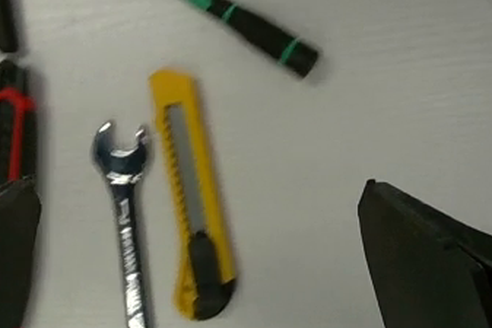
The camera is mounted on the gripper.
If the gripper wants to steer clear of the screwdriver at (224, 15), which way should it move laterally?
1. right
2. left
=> 2
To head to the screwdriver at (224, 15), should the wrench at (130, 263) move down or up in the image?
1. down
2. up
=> 2
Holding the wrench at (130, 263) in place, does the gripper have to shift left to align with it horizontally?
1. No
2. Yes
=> 2
